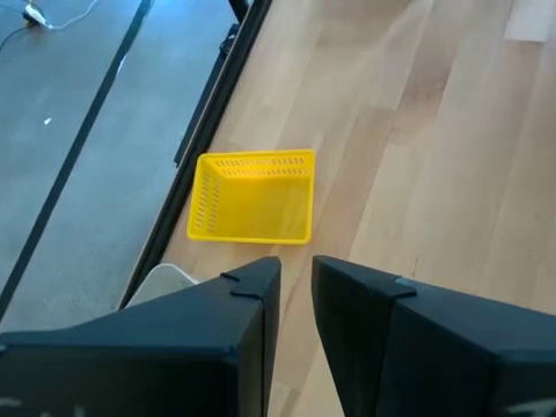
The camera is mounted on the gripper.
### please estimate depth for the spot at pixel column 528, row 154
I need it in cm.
In camera coordinates, the spot at pixel column 528, row 154 has a depth of 43.1 cm.

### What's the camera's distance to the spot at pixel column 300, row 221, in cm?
The distance between the lens and the spot at pixel column 300, row 221 is 47.5 cm.

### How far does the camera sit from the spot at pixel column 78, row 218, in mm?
The distance between the lens and the spot at pixel column 78, row 218 is 1490 mm.

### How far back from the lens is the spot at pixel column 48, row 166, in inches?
The spot at pixel column 48, row 166 lies at roughly 63.8 in from the camera.

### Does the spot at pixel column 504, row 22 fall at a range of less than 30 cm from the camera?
nope

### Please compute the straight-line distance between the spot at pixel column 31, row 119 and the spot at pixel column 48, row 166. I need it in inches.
The spot at pixel column 31, row 119 and the spot at pixel column 48, row 166 are 12.1 in apart.

